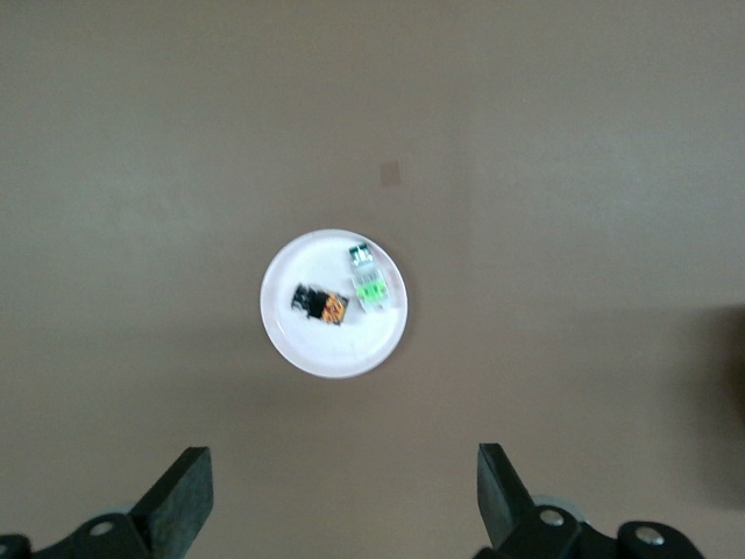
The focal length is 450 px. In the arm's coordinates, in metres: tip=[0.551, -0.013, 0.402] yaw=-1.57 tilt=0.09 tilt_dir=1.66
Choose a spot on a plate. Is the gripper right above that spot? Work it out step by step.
Plate: pixel (328, 347)
Spot straight below the gripper: (398, 303)
Error right in the image ~ -0.091 m
Error up in the image ~ -0.059 m
Image right, in the arm's axes = (cos(yaw), sin(yaw)) = (cos(-1.57), sin(-1.57)) = (0.001, -1.000)
Image up, in the arm's axes = (-sin(yaw), cos(yaw)) = (1.000, 0.001)
Move = error right * image right + error up * image up = -0.091 * (0.001, -1.000) + (-0.059) * (1.000, 0.001) = (-0.059, 0.091) m
New position = tip + move = (0.551, -0.013) + (-0.059, 0.091) = (0.492, 0.078) m
Distance to move = sqrt((-0.059)**2 + 0.091**2) = 0.108 m
Lined up (within 0.02 m)? 0.108 >= 0.02, so no
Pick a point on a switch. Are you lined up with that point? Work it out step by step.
Switch: pixel (320, 305)
Spot straight below the gripper: (398, 303)
Error right in the image ~ -0.099 m
Error up in the image ~ -0.003 m
Image right, in the arm's axes = (cos(yaw), sin(yaw)) = (cos(-1.57), sin(-1.57)) = (0.001, -1.000)
Image up, in the arm's axes = (-sin(yaw), cos(yaw)) = (1.000, 0.001)
Move = error right * image right + error up * image up = -0.099 * (0.001, -1.000) + (-0.003) * (1.000, 0.001) = (-0.003, 0.099) m
New position = tip + move = (0.551, -0.013) + (-0.003, 0.099) = (0.548, 0.086) m
Distance to move = sqrt((-0.003)**2 + 0.099**2) = 0.099 m
Lined up (within 0.02 m)? 0.099 >= 0.02, so no
